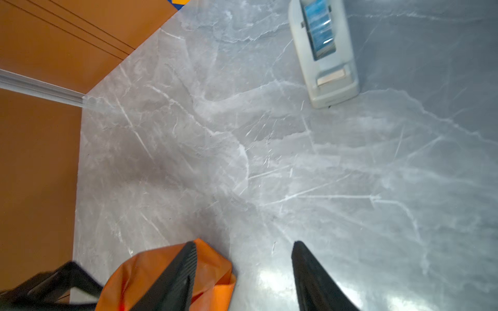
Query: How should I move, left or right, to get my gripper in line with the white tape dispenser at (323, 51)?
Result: I'd say right.
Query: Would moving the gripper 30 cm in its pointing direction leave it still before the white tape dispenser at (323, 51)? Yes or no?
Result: no
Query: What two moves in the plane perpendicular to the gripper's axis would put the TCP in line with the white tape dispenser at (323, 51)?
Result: Shift 8.5 cm to the right and 9.5 cm up.
